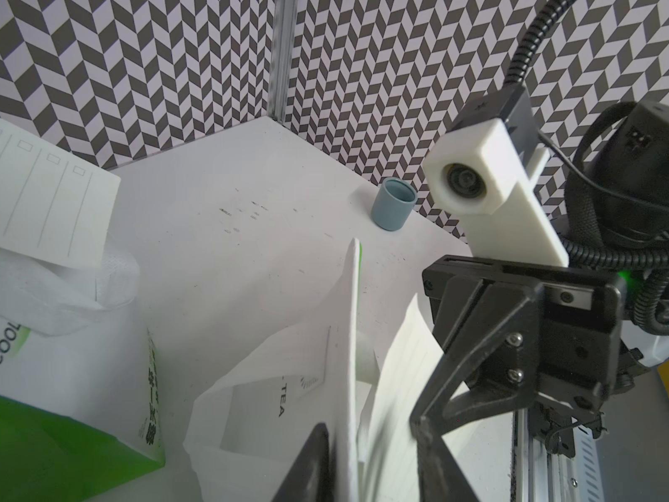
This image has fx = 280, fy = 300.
the receipt at (395, 381) vs the grey-blue cup at (393, 210), which is further away
(A) the receipt (B) the grey-blue cup
B

Where along the depth axis is point (530, 379), counting from the camera?
(A) 5.4 inches (B) 8.8 inches (C) 3.3 inches (D) 14.6 inches
A

please estimate depth for point (470, 288)
(A) 3.8 inches (B) 5.6 inches (C) 2.6 inches (D) 1.8 inches
B

From the camera's point of view, is point (196, 91) or point (536, 479) farther away?
(A) point (196, 91) (B) point (536, 479)
A

Tell me the distance between the camera and point (335, 39).
(A) 67.7 inches (B) 112.2 inches (C) 40.8 inches (D) 24.6 inches
D

What distance separates point (528, 264) from the camera?
(A) 4.1 inches (B) 5.8 inches
B

Estimate the camera's range to point (168, 266).
(A) 8.5 inches (B) 50.6 inches (C) 15.4 inches (D) 27.9 inches
C

How far is the receipt at (395, 381) from point (196, 91)?
(A) 36.2 inches (B) 23.7 inches
B

